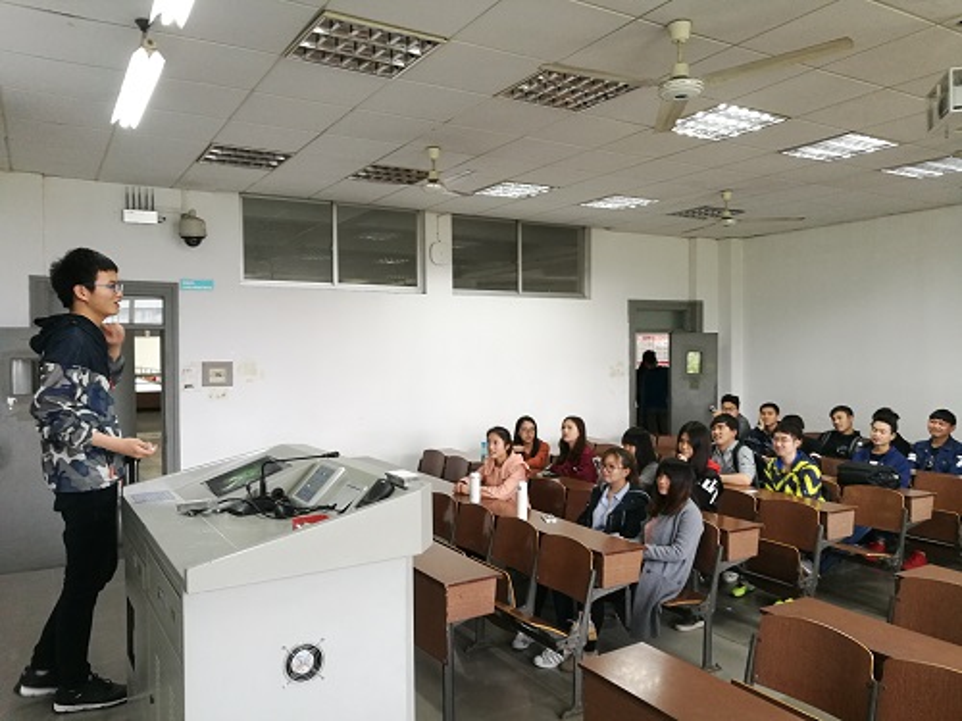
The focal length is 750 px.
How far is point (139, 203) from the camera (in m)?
6.54
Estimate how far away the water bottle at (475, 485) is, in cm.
519.3
